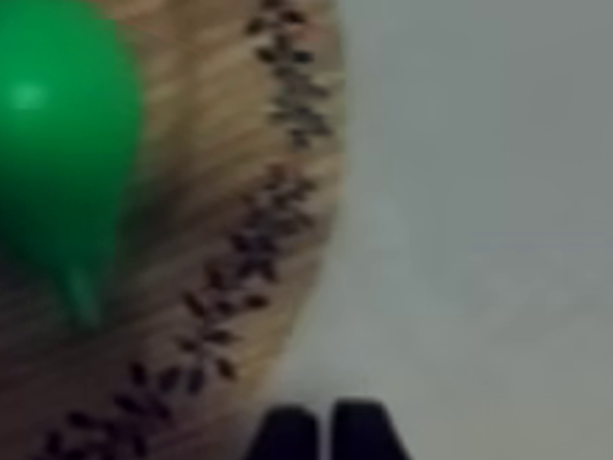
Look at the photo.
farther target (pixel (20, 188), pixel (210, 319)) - pixel (210, 319)
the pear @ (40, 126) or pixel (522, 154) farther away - pixel (522, 154)
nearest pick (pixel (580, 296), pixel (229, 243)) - pixel (229, 243)
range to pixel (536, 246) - 0.380 m
